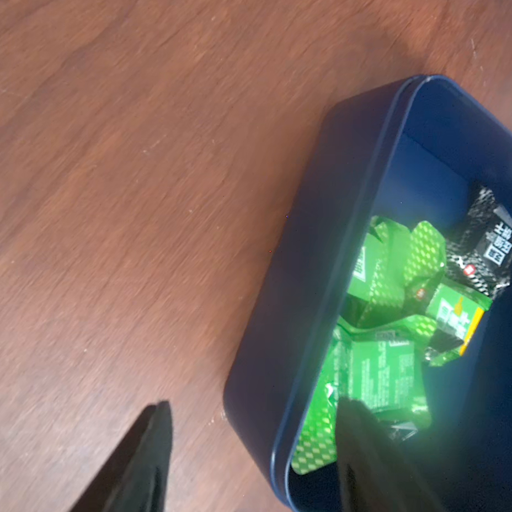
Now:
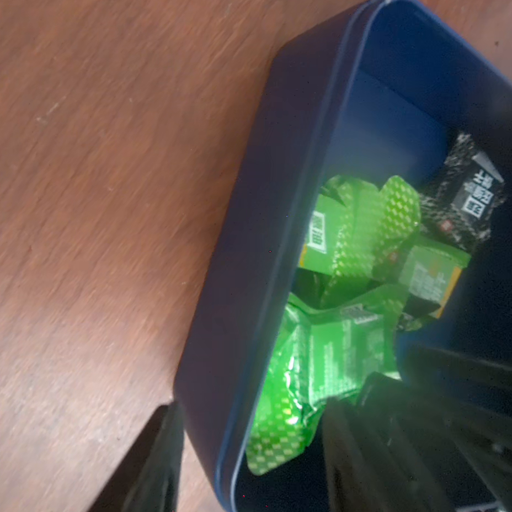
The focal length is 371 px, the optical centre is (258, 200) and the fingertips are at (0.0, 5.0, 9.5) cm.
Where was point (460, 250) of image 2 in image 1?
[482, 293]
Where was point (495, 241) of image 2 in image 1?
out of view
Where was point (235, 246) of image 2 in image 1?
[290, 267]
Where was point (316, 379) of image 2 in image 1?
[354, 391]
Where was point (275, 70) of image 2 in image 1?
[327, 125]
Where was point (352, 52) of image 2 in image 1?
[398, 118]
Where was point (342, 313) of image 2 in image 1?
[377, 335]
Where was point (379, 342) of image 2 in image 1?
[410, 366]
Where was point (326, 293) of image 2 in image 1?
[362, 317]
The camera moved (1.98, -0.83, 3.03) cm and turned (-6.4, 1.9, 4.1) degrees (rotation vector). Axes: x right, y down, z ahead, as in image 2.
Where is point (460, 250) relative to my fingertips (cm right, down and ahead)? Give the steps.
Match in image 1: (482, 293)
Lens distortion: small, but non-square pixels can throw off triangulation
Estimated depth ≈ 21.6 cm
Right of the camera ≈ 11.8 cm
Down from the camera ≈ 2.7 cm
Offset = (right, down, depth) − fingertips = (11.8, 2.7, 21.6) − (0.0, 5.0, 9.5) = (11.8, -2.3, 12.1) cm
Would the fingertips close on that exact spot? no
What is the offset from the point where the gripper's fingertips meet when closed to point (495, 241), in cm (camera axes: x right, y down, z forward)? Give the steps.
Match in image 1: out of view, so can't triangulate
Estimated depth ≈ 23.4 cm
Right of the camera ≈ 15.0 cm
Down from the camera ≈ 2.4 cm
Offset = (right, down, depth) − fingertips = (15.0, 2.4, 23.4) − (0.0, 5.0, 9.5) = (15.0, -2.6, 13.9) cm
Would the fingertips close on that exact spot? no
